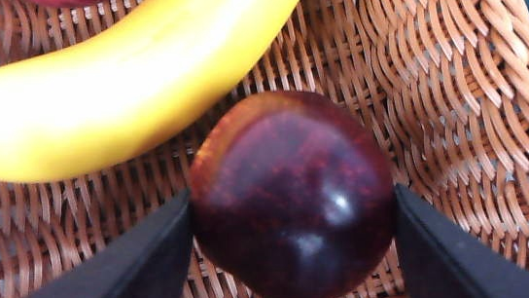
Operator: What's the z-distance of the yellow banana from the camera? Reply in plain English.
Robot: It's 136mm away.
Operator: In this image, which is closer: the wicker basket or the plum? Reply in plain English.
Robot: The plum is nearer.
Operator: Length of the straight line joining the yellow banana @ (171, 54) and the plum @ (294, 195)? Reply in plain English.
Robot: Around 63mm, point to point.
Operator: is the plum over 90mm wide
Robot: no
